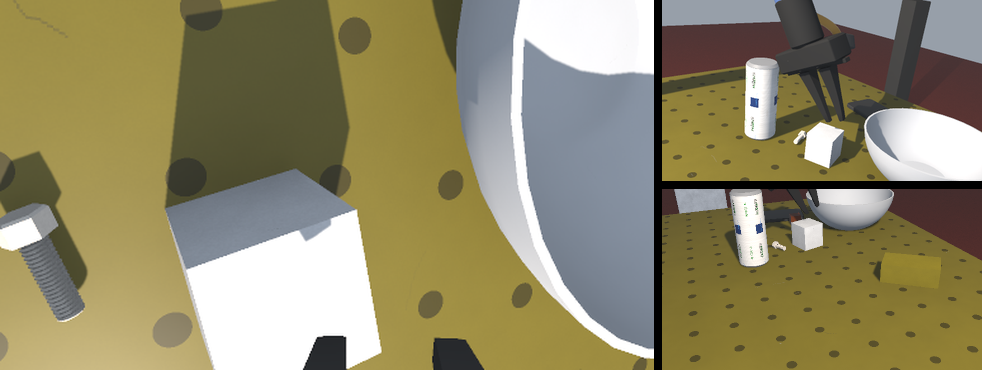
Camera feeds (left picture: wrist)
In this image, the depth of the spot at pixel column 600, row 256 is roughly 19.7 cm.
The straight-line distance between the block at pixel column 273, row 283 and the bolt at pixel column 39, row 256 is 6.5 cm.
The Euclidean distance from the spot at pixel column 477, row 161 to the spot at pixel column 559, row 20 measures 9.9 cm.
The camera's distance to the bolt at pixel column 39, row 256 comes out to 14.0 cm.
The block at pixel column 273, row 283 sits 12.7 cm from the camera.
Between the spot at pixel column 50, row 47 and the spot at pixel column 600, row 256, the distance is 20.4 cm.
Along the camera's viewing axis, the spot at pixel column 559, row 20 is 19.7 cm out.
